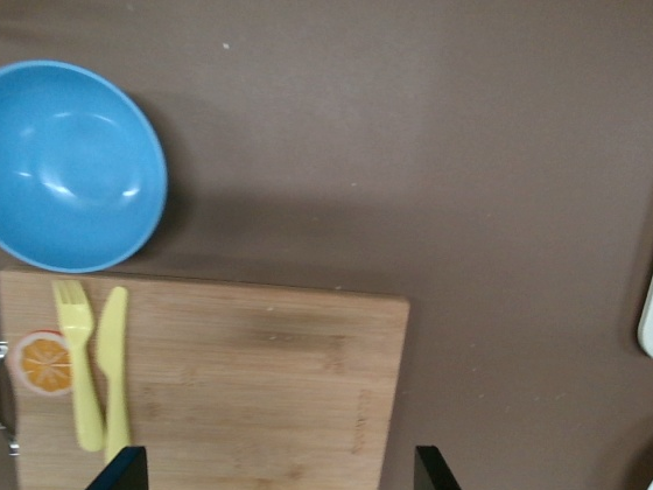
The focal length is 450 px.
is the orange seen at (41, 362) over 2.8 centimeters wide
yes
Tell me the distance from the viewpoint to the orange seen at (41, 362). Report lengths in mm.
369
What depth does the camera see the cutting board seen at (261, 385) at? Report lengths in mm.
390
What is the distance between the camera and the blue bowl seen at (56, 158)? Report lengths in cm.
32.4
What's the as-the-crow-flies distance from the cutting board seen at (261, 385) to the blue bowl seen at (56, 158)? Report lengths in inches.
9.3
